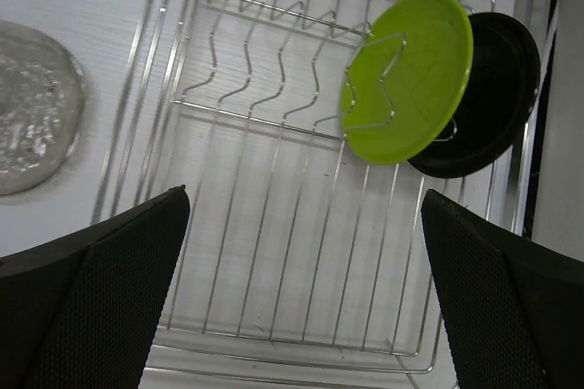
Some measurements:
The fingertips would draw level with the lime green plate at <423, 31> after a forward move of 20.0 cm.
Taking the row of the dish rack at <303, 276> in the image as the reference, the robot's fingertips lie above it.
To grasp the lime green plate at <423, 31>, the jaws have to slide right.
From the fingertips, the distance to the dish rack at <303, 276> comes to 25.8 cm.
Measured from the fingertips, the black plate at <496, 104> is 22.0 cm away.
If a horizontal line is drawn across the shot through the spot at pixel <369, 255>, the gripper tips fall above it.
